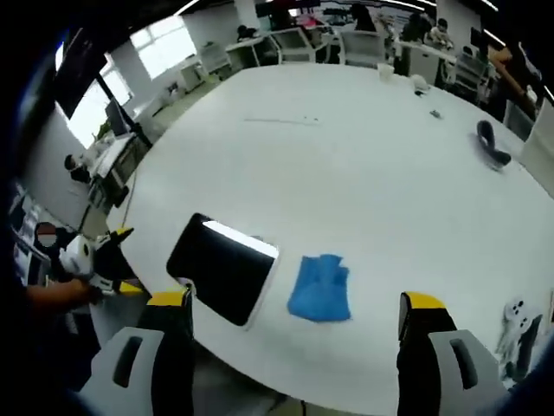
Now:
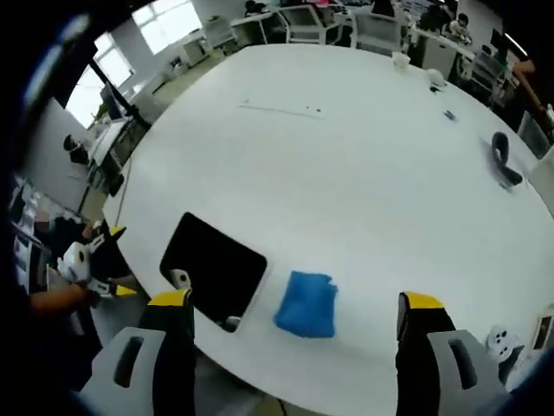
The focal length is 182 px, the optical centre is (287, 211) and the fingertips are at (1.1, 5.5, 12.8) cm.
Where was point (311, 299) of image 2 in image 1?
[323, 281]
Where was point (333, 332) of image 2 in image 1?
[348, 314]
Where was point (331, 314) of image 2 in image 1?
[345, 295]
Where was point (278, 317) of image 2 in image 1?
[290, 303]
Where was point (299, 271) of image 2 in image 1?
[309, 256]
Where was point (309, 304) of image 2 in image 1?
[321, 287]
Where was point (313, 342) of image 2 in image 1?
[327, 329]
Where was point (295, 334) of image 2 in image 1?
[308, 319]
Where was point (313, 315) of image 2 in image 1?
[326, 298]
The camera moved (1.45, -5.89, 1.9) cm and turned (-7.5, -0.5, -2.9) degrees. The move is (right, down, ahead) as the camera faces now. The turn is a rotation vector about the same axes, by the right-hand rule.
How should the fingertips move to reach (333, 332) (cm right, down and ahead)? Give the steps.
Same point in image 1: (348, 314)
Lens distortion: too large to triangulate
Depth ≈ 23.4 cm
Right of the camera ≈ 7.3 cm
Down from the camera ≈ 19.1 cm
From the fingertips = (right, down, depth) - fingertips = (7.3, 19.1, 23.4) - (1.1, 5.5, 12.8) = (6.2, 13.6, 10.6) cm
Is that point where the fingertips would close? no
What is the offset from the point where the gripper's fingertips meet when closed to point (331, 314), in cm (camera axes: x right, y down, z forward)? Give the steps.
Same point in image 1: (345, 295)
Lens distortion: too large to triangulate
Depth ≈ 24.5 cm
Right of the camera ≈ 6.9 cm
Down from the camera ≈ 16.0 cm
From the fingertips = (right, down, depth) - fingertips = (6.9, 16.0, 24.5) - (1.1, 5.5, 12.8) = (5.8, 10.5, 11.7) cm
Is that point where the fingertips would close? no
